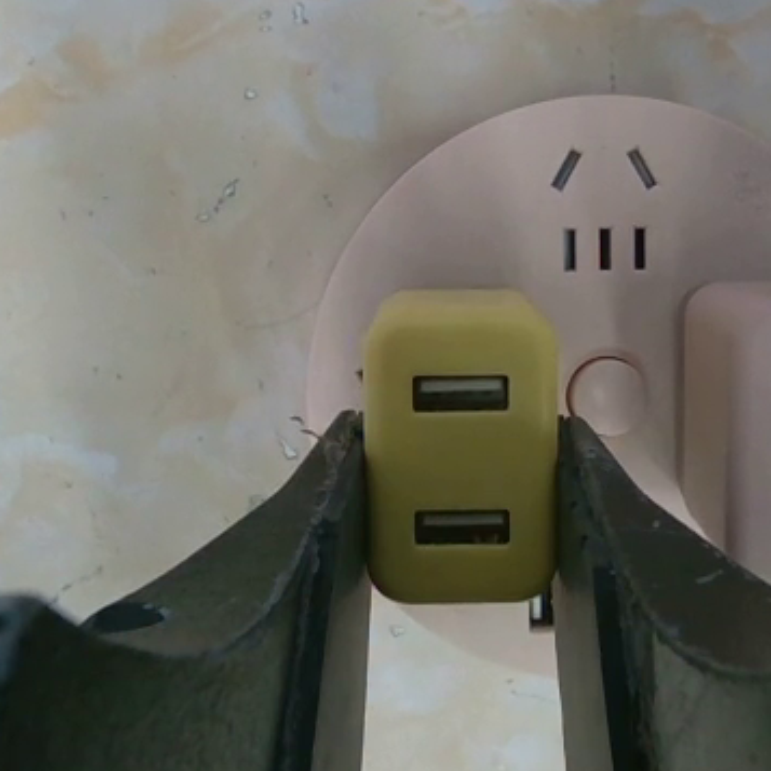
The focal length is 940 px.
If the photo were cut vertically halfway between the yellow plug seen at [461, 350] and the socket seen at [601, 204], would the yellow plug seen at [461, 350] be on the right or left piece?

left

If the hand sits mid-frame, which side of it, right or left, has less room to spare because of the socket seen at [601, 204]?

right

